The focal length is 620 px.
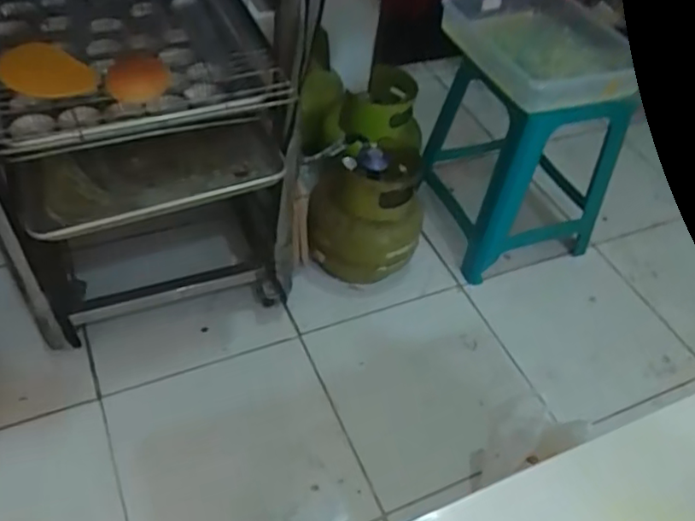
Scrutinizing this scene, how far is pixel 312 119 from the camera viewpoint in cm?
141.9

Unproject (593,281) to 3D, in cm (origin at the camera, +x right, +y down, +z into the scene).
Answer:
(56.8, 4.8, 142.7)

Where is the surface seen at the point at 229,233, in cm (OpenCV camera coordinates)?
(-25.5, -5.8, 133.3)

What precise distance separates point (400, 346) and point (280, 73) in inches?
27.59

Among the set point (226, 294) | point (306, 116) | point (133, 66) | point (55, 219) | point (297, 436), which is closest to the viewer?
point (133, 66)

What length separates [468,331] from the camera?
135.3cm

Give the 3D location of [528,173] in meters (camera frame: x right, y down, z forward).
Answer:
(0.341, -0.163, 1.166)

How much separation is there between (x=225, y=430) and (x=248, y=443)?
5.3 cm

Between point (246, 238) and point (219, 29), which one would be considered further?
point (246, 238)

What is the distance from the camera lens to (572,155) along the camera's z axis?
5.602 ft

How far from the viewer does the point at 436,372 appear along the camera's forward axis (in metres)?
1.38

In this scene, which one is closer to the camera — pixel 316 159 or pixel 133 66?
pixel 133 66

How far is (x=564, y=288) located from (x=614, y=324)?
14.7 centimetres

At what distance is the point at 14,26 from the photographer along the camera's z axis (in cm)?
92.8

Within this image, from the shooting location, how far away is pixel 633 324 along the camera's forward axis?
1428mm

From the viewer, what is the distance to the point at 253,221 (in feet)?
4.25

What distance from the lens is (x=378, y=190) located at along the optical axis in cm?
117.1

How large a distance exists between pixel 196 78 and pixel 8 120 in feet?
0.90

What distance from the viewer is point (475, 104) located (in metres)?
1.70

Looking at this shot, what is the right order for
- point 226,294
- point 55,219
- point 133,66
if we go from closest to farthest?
point 133,66, point 55,219, point 226,294

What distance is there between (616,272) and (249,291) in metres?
0.84

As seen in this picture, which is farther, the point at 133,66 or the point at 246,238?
the point at 246,238

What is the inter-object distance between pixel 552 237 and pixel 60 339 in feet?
3.44
